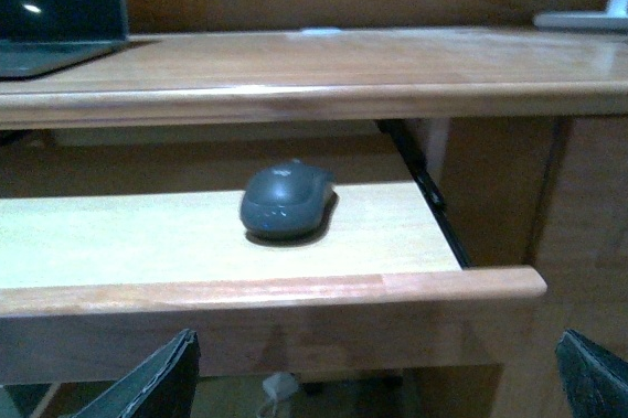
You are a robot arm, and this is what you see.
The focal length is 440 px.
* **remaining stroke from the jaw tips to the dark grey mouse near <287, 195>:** 0.18 metres
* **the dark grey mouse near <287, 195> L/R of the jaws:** left
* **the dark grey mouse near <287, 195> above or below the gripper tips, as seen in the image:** above
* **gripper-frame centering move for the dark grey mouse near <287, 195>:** left 0.04 metres, then down 0.04 metres
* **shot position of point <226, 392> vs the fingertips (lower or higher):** lower
